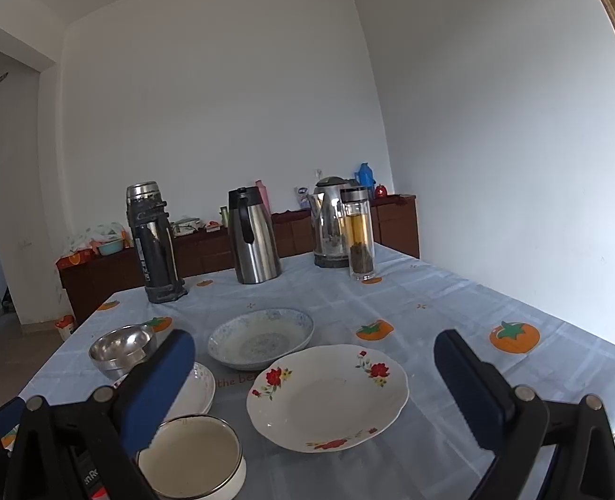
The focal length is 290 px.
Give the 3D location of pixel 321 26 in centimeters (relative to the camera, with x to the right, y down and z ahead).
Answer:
(13.9, -249.8, 251.7)

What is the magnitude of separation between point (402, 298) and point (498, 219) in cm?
157.5

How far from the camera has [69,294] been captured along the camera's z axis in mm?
2156

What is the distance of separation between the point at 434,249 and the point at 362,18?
8.847 feet

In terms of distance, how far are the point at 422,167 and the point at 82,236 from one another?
3.322 meters

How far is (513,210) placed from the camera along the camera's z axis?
4.854ft

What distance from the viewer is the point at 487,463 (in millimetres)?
165

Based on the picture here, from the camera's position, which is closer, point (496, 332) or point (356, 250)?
point (496, 332)

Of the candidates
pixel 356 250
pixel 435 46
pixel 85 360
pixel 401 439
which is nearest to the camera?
pixel 401 439

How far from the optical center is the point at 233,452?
207 millimetres

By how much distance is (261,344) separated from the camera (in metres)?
0.453

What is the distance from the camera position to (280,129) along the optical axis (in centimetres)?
268.5

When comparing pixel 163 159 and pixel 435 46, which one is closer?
pixel 435 46

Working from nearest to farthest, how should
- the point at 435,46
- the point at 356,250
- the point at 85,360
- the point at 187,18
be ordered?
the point at 85,360, the point at 356,250, the point at 435,46, the point at 187,18

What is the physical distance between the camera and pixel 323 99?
2699mm

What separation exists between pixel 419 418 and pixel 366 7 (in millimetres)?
3590

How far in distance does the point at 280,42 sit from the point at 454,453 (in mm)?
3352

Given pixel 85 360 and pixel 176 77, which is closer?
pixel 85 360

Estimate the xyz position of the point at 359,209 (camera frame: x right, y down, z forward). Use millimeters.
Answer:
(119, -92, 648)

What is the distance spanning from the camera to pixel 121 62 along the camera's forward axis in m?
2.192

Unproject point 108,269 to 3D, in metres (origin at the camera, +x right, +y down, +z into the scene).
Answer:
(-1.857, 0.182, 2.224)

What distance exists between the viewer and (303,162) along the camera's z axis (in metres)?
2.781

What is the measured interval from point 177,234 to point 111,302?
5.913 ft
